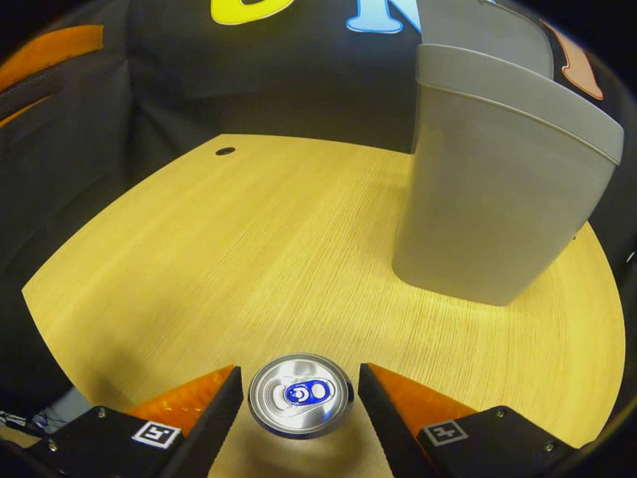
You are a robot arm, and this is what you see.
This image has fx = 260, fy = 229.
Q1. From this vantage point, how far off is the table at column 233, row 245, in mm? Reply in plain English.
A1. The camera is separated from the table at column 233, row 245 by 327 mm.

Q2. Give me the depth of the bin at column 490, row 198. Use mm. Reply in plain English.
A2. Looking through the camera, the bin at column 490, row 198 is about 171 mm away.

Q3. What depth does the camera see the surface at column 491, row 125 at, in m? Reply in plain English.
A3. Relative to the camera, the surface at column 491, row 125 sits at a depth of 0.13 m.

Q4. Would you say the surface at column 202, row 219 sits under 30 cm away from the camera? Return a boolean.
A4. False

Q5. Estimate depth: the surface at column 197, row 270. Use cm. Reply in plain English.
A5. The surface at column 197, row 270 is at a depth of 29 cm.

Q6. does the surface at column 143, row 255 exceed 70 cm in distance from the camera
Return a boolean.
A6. False

